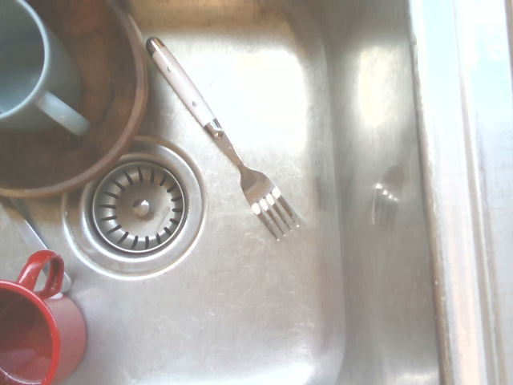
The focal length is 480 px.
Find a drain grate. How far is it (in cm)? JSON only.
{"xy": [138, 200], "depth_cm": 41.9}
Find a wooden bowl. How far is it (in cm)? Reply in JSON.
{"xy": [46, 162], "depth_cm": 39.6}
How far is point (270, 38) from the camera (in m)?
0.411
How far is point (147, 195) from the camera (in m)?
0.419
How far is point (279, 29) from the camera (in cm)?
41.1
